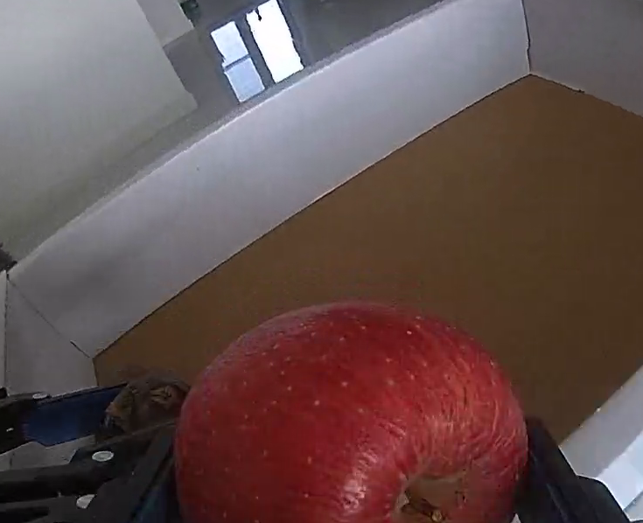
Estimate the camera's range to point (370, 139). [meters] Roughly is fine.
approx. 0.40 m

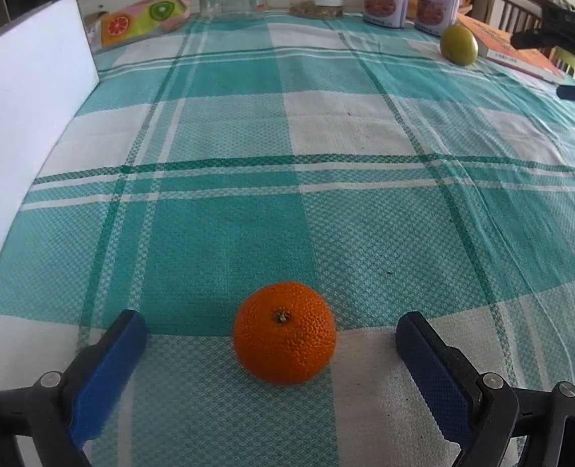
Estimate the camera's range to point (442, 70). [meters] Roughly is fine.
approx. 0.27 m

